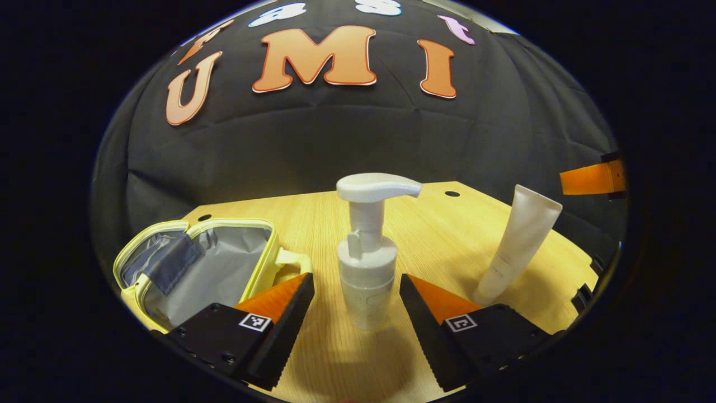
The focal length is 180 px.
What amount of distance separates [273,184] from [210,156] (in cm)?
29.5

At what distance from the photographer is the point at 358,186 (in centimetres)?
8.8

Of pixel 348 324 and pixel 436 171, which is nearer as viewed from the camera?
pixel 348 324

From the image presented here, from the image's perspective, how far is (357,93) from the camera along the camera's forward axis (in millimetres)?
460

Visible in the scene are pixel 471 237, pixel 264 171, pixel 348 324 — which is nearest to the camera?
pixel 348 324

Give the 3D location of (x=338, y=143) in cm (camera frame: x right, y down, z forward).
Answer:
(-6.2, -23.0, 54.9)

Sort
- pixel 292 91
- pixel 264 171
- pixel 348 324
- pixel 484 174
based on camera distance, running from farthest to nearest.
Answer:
pixel 484 174, pixel 264 171, pixel 292 91, pixel 348 324

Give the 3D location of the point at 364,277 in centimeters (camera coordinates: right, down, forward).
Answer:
(0.5, 5.3, 10.8)

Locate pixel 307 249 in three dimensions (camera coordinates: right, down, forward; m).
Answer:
(-0.098, 0.100, 0.337)

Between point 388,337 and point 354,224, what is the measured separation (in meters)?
0.18

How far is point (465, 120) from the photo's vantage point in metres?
0.56

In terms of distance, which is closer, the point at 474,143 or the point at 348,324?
the point at 348,324

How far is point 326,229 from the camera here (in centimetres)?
40.5

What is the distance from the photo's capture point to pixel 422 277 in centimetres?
24.6

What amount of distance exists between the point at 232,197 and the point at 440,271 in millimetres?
735

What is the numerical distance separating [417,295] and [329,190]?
575mm

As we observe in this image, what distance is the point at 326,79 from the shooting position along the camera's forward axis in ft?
1.37

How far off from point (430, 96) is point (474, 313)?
2.287 feet

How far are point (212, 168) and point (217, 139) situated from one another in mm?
128

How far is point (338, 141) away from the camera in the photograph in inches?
21.53

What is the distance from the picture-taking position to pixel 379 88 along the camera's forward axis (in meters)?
0.46

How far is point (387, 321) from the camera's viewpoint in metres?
0.18
